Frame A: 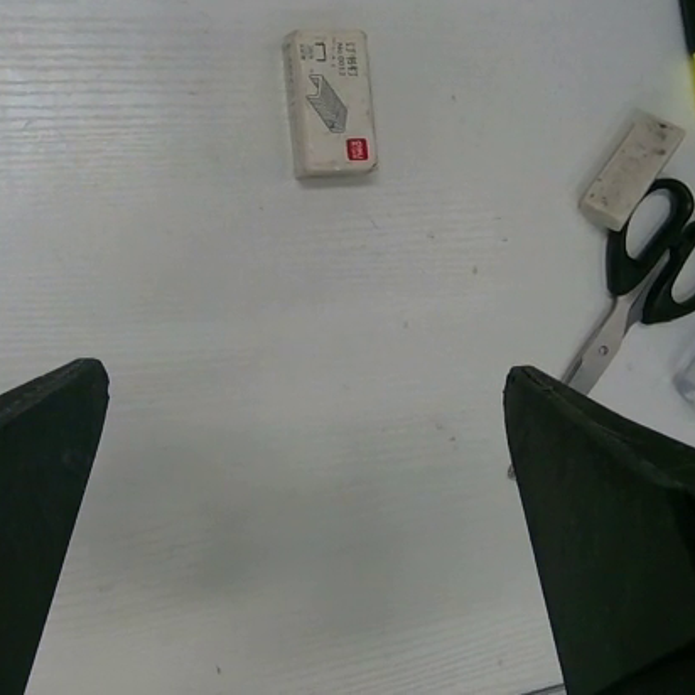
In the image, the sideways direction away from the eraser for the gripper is left.
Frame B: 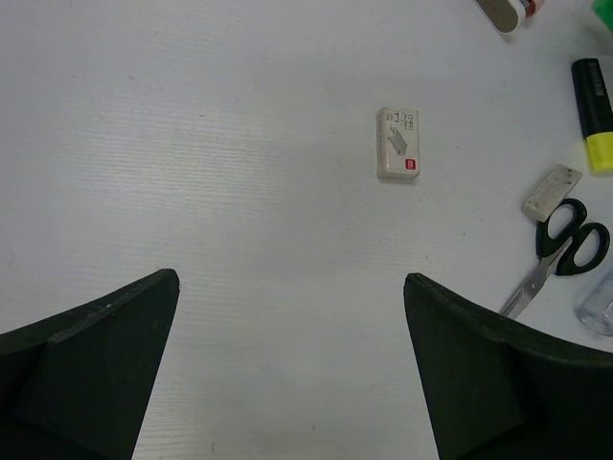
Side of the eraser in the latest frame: right.
